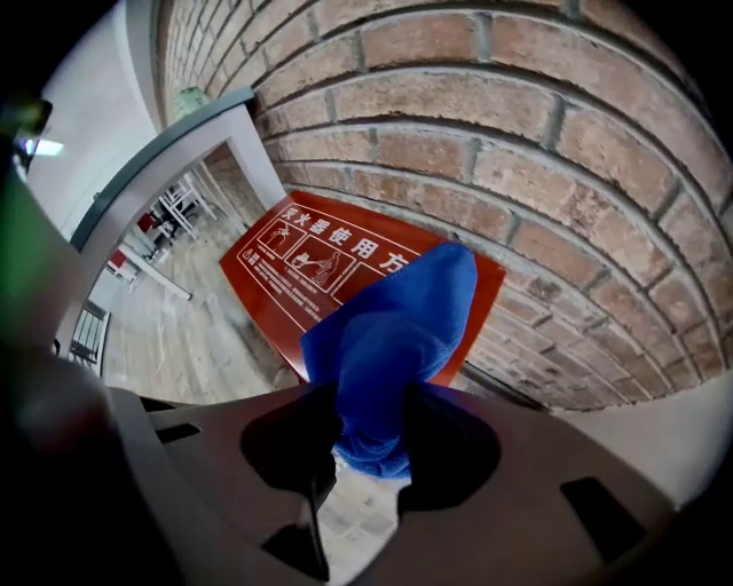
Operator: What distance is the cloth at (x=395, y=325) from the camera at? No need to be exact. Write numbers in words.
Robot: One hundred seven millimetres
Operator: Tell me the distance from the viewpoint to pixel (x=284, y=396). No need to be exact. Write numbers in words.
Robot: Sixty-six millimetres
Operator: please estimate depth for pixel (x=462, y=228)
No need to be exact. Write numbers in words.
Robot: Two hundred one millimetres
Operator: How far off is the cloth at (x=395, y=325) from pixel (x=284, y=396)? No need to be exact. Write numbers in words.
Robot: Seventy-two millimetres
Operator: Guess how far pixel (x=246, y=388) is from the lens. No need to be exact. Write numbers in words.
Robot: Six hundred forty-eight millimetres
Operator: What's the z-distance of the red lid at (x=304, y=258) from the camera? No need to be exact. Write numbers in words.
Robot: One hundred ninety-five millimetres
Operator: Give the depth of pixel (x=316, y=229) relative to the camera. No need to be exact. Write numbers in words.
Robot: Two hundred twelve millimetres
